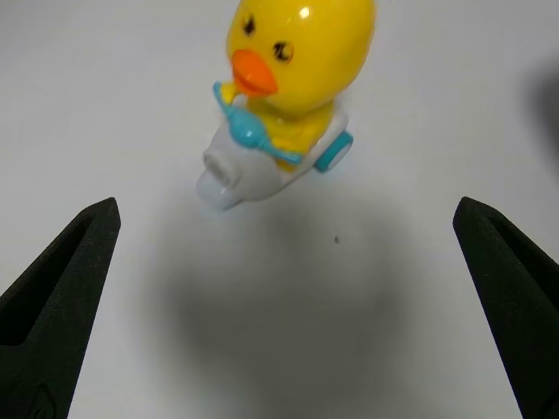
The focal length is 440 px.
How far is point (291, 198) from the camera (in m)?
0.26
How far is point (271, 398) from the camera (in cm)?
21.2
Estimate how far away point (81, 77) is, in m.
0.27
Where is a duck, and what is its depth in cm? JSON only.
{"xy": [299, 36], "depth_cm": 14.9}
